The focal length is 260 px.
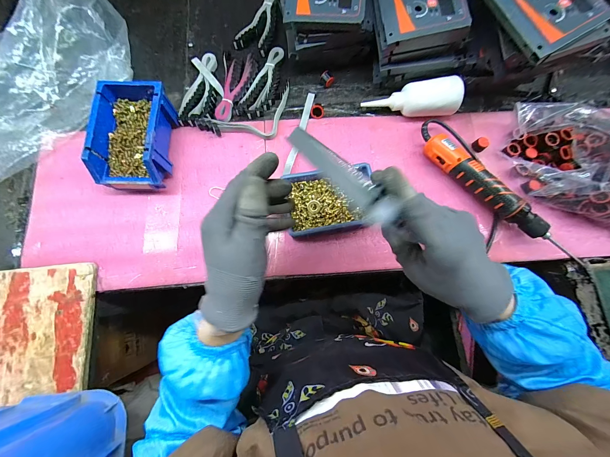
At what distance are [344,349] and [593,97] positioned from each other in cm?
66.0

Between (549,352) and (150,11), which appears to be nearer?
(549,352)

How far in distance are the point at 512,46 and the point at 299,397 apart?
21.05 inches

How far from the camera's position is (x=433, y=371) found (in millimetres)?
265

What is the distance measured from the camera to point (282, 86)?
0.49 m

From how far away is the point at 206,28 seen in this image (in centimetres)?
52.6

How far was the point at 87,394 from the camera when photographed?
1.150ft

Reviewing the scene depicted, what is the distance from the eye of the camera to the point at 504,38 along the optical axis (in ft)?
1.25

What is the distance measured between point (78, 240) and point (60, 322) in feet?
0.40

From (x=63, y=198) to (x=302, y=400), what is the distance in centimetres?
48.6

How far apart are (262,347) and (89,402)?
0.842 feet

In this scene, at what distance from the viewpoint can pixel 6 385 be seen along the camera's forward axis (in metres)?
0.36

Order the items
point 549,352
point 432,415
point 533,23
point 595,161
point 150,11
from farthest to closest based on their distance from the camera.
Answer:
point 150,11 > point 595,161 > point 533,23 > point 549,352 > point 432,415

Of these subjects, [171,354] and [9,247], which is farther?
[9,247]

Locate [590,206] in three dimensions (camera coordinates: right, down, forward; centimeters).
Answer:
(46.3, -3.6, 42.3)

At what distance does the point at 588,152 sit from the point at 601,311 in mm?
254

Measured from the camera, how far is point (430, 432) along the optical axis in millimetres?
179

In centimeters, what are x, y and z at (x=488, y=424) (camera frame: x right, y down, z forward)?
(14.1, 15.0, 20.0)

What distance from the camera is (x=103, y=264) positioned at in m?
0.41

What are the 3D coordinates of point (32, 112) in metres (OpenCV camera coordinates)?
(-0.490, -0.209, 0.469)

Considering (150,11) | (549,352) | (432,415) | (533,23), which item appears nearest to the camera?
(432,415)

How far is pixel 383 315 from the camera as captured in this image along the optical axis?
1.745ft
